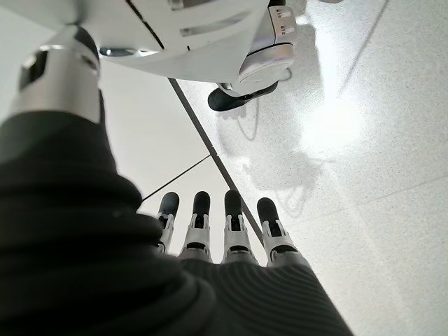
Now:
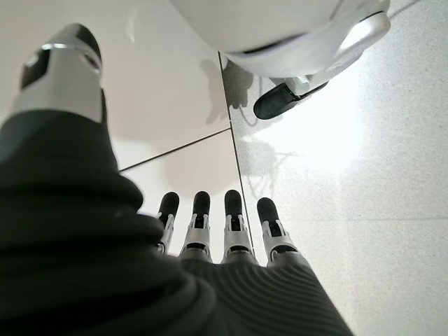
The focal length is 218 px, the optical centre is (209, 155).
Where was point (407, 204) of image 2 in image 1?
[409, 171]
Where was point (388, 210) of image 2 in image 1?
[392, 183]
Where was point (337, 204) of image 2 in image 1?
[340, 193]
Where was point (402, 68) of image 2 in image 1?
[347, 48]
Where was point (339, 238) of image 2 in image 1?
[356, 225]
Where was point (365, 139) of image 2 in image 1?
[339, 123]
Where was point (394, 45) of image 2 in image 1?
[330, 31]
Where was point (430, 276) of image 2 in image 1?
out of view
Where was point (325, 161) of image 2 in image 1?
[311, 154]
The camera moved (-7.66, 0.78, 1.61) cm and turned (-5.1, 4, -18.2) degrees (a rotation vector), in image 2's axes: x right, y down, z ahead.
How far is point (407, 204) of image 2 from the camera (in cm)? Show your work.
Same point in image 1: (409, 171)
Lens distortion: too large to triangulate
Depth ≈ 51.9 cm
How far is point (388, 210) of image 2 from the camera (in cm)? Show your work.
Same point in image 1: (392, 183)
Lens distortion: too large to triangulate
Depth ≈ 53.3 cm
